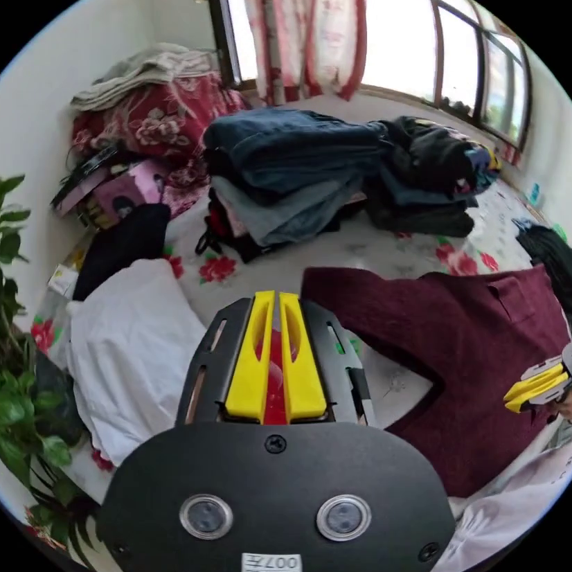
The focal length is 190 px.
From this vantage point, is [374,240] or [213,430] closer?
[213,430]

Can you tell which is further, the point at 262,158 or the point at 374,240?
the point at 374,240

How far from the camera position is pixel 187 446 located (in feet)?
0.132

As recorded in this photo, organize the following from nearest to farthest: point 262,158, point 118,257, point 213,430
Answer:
point 213,430 → point 262,158 → point 118,257

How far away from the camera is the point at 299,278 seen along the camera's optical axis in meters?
0.432

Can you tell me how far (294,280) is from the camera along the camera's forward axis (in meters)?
0.430

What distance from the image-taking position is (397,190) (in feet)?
1.340

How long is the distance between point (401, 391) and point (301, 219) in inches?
15.98

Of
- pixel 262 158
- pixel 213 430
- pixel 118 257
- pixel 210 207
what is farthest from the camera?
pixel 210 207

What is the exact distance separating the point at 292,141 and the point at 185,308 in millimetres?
331

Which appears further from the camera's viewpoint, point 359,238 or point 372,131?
point 359,238

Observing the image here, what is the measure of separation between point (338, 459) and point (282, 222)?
420 mm

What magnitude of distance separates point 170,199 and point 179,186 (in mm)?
76

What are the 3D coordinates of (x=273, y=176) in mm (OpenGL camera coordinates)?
(-20, 194, -317)

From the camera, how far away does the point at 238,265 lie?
0.467 meters

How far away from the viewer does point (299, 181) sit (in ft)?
1.196

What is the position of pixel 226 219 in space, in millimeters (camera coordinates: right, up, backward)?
(-146, 167, -457)

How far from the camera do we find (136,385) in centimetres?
18.9

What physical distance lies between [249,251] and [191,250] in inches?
7.63

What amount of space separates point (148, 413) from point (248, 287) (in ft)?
1.010

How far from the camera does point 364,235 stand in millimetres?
512

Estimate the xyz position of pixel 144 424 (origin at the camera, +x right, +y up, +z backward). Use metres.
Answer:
(-0.185, -0.180, -0.171)

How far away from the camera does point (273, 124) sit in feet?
0.920
